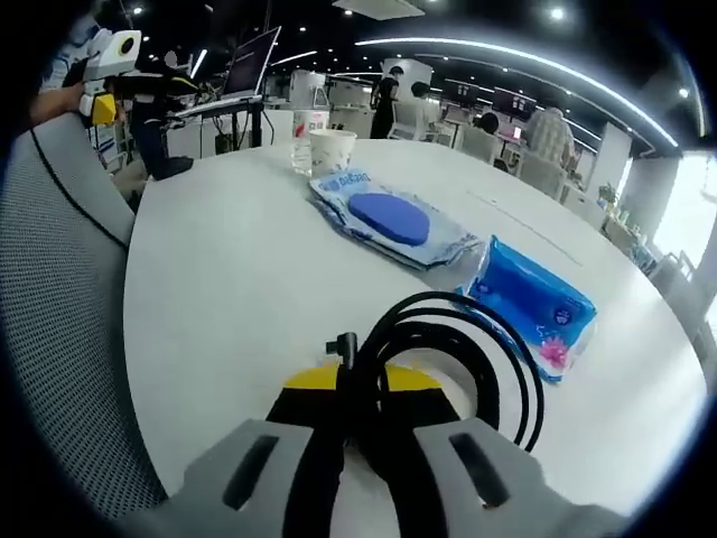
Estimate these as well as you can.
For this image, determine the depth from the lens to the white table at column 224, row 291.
0.16 m
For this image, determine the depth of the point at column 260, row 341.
0.13 m
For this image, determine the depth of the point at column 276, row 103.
4.08 m
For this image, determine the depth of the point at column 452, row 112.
2.86 m
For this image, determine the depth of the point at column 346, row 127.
4.15 m
